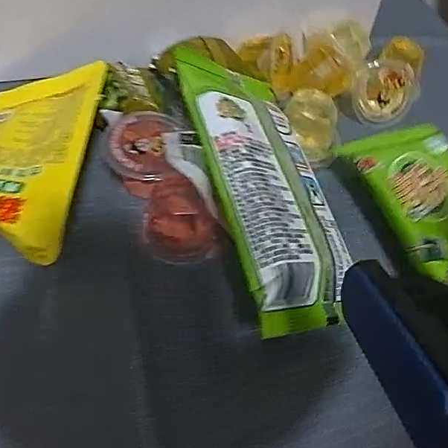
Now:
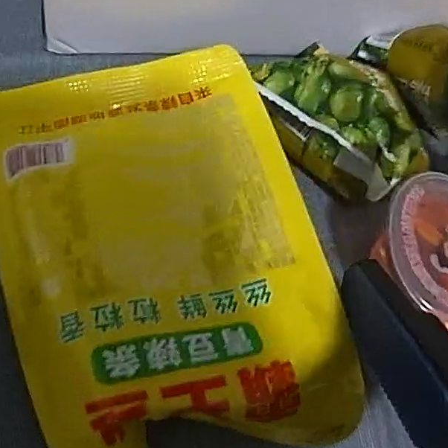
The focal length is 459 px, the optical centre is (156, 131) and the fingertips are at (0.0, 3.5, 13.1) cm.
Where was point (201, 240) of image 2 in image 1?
[31, 150]
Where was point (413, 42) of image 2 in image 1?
[174, 49]
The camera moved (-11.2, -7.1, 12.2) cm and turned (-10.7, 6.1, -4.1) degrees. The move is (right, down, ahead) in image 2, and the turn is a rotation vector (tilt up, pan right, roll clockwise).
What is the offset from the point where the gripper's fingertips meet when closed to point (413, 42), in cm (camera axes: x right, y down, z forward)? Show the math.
Same point in image 1: (174, 49)
Lens distortion: too large to triangulate
Estimated depth ≈ 15.1 cm
Right of the camera ≈ 9.7 cm
Down from the camera ≈ -3.3 cm
From the fingertips = (right, down, depth) − fingertips = (9.7, -3.3, 15.1) − (0.0, 3.5, 13.1) = (9.7, -6.8, 2.0) cm
Would the fingertips close on that exact spot? no
